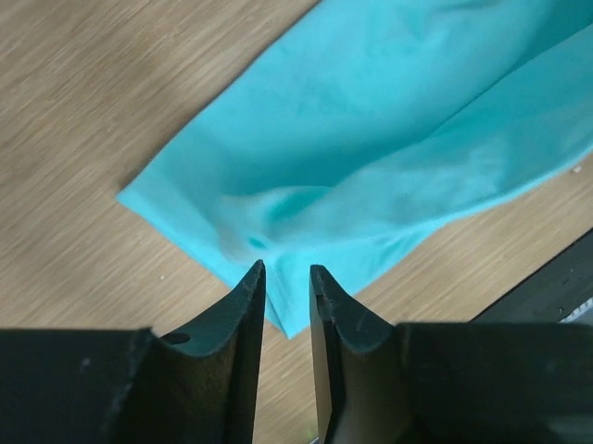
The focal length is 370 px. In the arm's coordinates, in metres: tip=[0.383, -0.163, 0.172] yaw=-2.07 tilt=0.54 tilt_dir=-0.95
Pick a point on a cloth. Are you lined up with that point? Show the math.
Cloth: at (394, 117)
Spot straight below the gripper: (240, 173)
Offset right in the image ≈ 0.128 m
Offset up in the image ≈ 0.041 m
Image right, in the arm's axes = (cos(yaw), sin(yaw)) = (cos(-2.07), sin(-2.07)) = (-0.479, -0.878)
Image up, in the arm's axes = (-sin(yaw), cos(yaw)) = (0.878, -0.479)
Move = offset right * image right + offset up * image up = 0.128 * (-0.479, -0.878) + 0.041 * (0.878, -0.479) = (-0.025, -0.132) m
Goal = tip + move = (0.383, -0.163) + (-0.025, -0.132) = (0.358, -0.295) m
Length of the move = sqrt((-0.025)^2 + (-0.132)^2) = 0.134 m
Lined up (within 0.02 m)? 0.134 >= 0.02, so no
